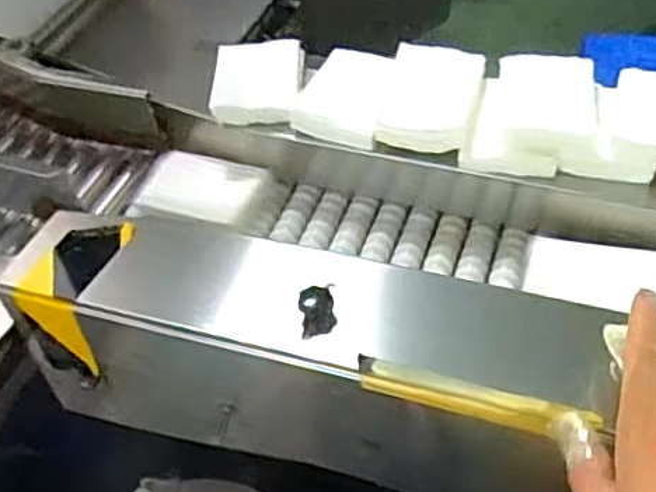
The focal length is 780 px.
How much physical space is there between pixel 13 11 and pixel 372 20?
94.7 cm

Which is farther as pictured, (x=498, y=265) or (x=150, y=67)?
(x=150, y=67)

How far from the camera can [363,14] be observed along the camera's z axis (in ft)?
5.777

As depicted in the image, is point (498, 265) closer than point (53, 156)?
Yes

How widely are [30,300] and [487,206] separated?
36.5 centimetres

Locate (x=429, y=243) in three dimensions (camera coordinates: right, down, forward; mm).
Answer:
(85, -2, 648)

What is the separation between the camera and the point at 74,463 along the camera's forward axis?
1.157 m

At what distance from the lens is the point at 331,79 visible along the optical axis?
667mm

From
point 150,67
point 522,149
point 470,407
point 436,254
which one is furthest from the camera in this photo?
point 150,67

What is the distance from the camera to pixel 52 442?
112.5cm

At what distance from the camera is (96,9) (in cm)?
91.7

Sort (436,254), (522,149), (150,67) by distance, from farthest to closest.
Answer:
(150,67) → (436,254) → (522,149)

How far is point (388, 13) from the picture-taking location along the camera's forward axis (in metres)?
1.798

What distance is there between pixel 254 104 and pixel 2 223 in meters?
0.257

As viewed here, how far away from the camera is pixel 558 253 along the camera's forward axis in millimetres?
588

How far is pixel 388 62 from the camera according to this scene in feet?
2.175

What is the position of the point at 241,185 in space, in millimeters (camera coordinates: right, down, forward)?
(-73, -51, 669)

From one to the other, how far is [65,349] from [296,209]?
0.225 m

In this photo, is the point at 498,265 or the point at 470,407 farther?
the point at 498,265

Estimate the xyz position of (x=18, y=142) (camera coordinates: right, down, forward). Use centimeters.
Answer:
(-30.1, -10.1, 78.3)

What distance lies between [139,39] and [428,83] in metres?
0.491

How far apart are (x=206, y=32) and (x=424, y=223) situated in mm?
524

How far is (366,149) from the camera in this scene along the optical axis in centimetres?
63.5
